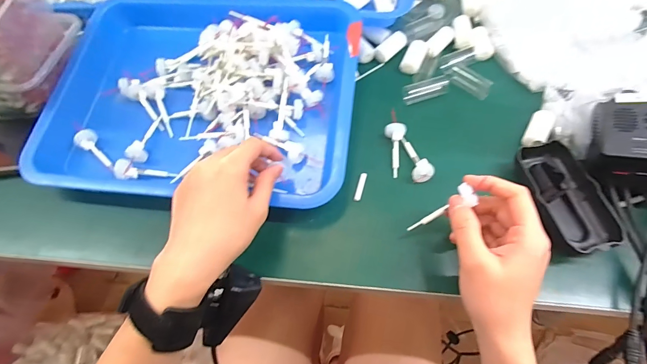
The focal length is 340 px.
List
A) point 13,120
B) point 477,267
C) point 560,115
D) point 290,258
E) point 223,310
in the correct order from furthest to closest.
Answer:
point 13,120 → point 560,115 → point 290,258 → point 223,310 → point 477,267

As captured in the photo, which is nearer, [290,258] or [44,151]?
[290,258]

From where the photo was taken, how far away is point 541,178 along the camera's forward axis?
11.96 inches

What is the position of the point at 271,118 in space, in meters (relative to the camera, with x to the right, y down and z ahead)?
(-0.057, -0.070, 0.392)

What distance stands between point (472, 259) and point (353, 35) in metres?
0.276

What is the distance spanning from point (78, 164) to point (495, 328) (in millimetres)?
442

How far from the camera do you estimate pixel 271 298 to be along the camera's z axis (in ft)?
1.493

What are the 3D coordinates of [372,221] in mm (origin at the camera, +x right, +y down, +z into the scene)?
(50, 40, 339)

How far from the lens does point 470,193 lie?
27.4cm

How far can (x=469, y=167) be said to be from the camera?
0.354 m

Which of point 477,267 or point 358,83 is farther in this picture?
point 358,83

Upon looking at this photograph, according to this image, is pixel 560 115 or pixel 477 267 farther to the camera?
pixel 560 115

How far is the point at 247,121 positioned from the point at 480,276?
0.896 ft

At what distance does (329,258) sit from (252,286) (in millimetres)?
76

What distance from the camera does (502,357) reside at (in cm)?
23.7

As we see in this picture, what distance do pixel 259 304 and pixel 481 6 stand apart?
48.7cm

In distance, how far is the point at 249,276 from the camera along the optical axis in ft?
0.987

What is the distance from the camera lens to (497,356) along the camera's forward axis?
0.784 ft

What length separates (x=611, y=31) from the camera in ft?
1.386

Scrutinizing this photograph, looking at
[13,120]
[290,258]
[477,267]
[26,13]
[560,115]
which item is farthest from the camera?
[13,120]

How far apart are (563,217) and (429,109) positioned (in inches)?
6.92

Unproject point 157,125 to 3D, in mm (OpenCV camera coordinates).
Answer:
(-184, -62, 398)

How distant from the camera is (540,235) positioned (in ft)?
0.787
